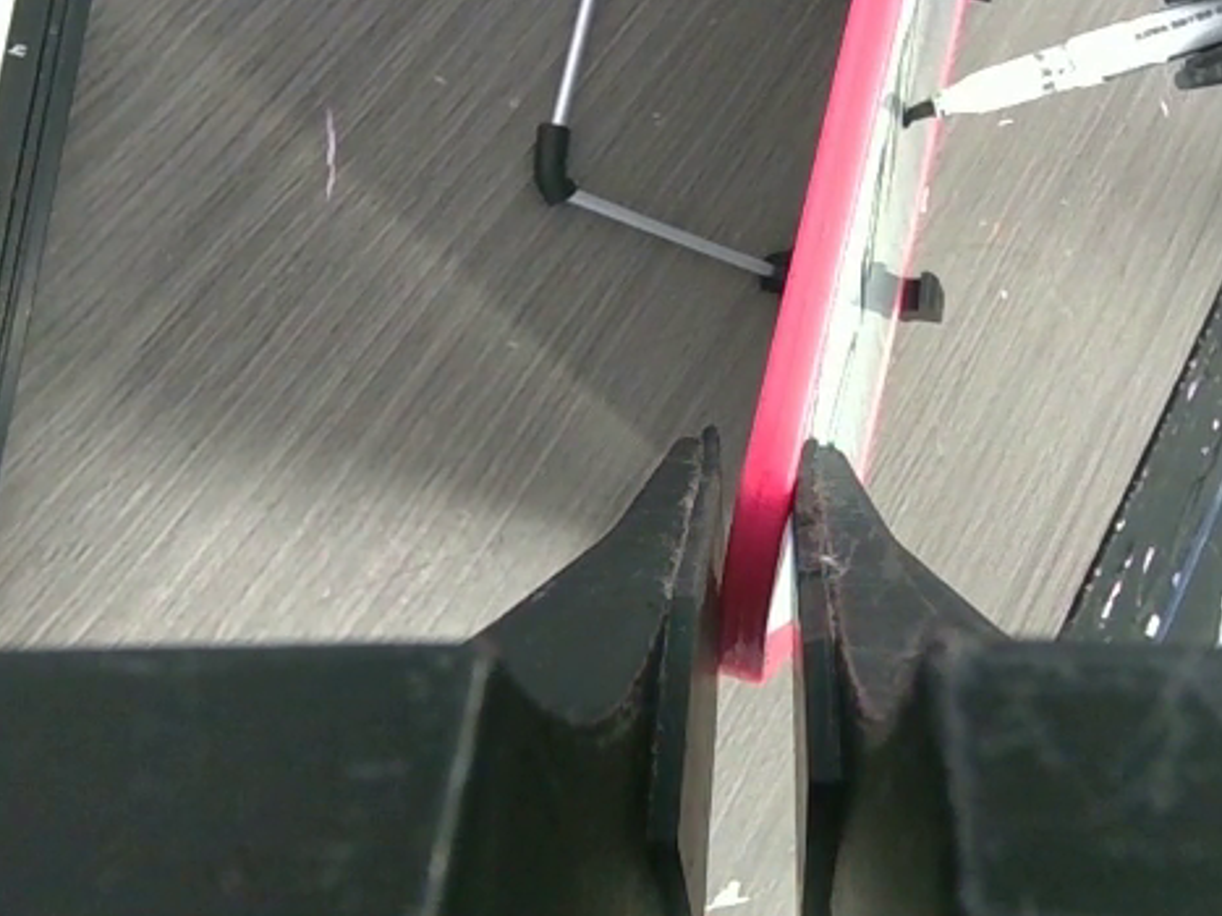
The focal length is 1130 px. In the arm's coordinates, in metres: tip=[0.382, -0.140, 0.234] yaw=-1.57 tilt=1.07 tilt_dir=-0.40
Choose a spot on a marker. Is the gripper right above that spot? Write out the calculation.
Marker: at (1186, 27)
Spot straight below the gripper: (317, 434)
Error right in the picture ~ 0.100 m
Error up in the picture ~ 0.080 m
Picture right, in the arm's axes = (cos(yaw), sin(yaw)) = (cos(-1.57), sin(-1.57)) = (0.001, -1.000)
Picture up, in the arm's axes = (-sin(yaw), cos(yaw)) = (1.000, 0.001)
Move = error right * picture right + error up * picture up = 0.100 * (0.001, -1.000) + 0.080 * (1.000, 0.001) = (0.080, -0.100) m
New position = tip + move = (0.382, -0.140) + (0.080, -0.100) = (0.462, -0.240) m
Length of the move = sqrt(0.080**2 + (-0.100)**2) = 0.128 m
Lined up (within 0.02 m)? 0.128 >= 0.02, so no
